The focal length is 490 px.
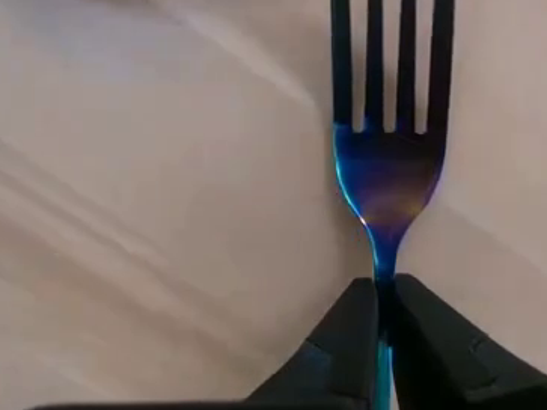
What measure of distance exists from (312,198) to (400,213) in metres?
0.019

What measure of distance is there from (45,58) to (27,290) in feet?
0.177

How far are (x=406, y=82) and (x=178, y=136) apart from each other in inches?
1.97

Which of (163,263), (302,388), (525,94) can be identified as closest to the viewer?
(302,388)

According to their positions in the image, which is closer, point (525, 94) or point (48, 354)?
point (525, 94)

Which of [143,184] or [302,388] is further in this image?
[143,184]

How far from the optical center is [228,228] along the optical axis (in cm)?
11.2

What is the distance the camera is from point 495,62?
0.315 feet

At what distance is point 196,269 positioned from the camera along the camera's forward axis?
11.5 cm

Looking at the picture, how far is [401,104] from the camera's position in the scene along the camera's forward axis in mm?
98

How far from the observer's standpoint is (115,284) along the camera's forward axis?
119mm

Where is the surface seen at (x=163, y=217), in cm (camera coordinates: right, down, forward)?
(-2.4, 0.3, 11.4)

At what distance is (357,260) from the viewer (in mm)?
108

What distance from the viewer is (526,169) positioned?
98 millimetres

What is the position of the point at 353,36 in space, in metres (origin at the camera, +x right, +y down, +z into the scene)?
(0.017, -0.035, 0.100)

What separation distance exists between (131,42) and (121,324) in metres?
0.064

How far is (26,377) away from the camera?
12.8 centimetres

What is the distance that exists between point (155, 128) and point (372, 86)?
4.8 centimetres

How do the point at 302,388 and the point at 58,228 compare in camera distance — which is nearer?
the point at 302,388

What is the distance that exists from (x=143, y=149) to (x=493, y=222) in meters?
0.078

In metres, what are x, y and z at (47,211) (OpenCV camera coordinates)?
(-0.051, 0.002, 0.119)

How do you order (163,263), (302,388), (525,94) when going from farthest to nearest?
(163,263) → (525,94) → (302,388)

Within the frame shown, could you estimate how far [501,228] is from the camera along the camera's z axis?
10.1 cm
